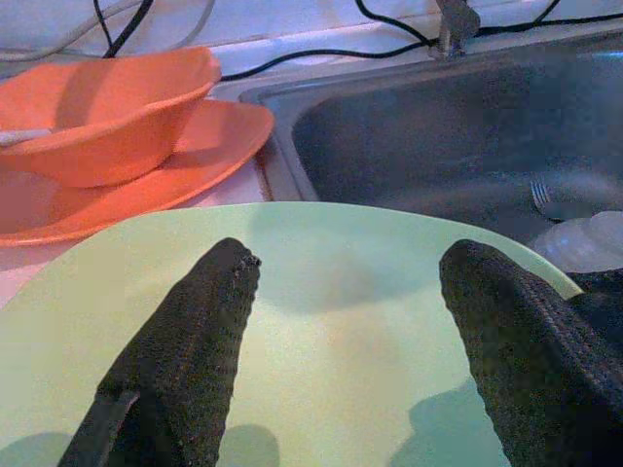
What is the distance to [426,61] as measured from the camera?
18.17 inches

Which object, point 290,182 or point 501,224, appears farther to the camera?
point 501,224

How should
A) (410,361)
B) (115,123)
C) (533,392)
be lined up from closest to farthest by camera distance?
(533,392), (410,361), (115,123)

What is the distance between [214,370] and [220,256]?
0.088ft

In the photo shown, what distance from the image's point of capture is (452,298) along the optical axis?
97 mm

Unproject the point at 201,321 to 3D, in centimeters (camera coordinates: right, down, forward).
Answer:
(-2.0, 1.5, 6.8)

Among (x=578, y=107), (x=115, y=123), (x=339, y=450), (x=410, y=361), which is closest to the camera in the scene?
(x=339, y=450)

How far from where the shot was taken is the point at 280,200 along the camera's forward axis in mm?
260

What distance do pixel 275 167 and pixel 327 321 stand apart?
16.1cm

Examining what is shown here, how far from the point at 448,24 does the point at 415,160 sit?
0.152m

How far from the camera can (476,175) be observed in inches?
20.90

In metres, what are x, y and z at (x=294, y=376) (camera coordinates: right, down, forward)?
(-0.007, 0.051, 0.143)

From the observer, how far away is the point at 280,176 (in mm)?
286

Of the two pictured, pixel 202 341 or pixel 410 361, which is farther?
pixel 410 361

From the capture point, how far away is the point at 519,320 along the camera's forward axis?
0.070 meters

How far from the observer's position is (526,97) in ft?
1.568

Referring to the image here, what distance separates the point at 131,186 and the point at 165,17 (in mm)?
246

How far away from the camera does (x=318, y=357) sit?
0.491 feet

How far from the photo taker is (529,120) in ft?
1.628

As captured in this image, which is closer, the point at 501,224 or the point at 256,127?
the point at 256,127

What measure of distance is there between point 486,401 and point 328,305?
0.094m

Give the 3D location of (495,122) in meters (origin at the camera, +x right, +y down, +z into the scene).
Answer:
(0.226, -0.141, 0.490)
